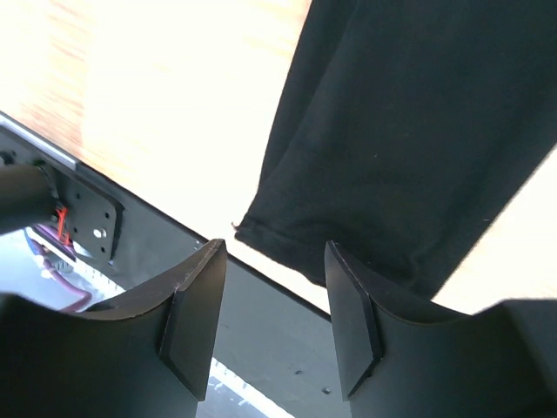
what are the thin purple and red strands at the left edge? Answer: They look like electrical wires or cables.
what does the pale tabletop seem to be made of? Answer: It looks like light-coloured wood or a wood-effect board.
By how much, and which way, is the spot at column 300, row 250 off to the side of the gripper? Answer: My estimate is 0.7 in to the right.
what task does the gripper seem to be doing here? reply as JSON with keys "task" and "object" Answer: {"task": "folding or handling fabric", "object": "dark cloth or garment"}
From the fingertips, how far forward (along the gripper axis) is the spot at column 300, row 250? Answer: 2.1 in.
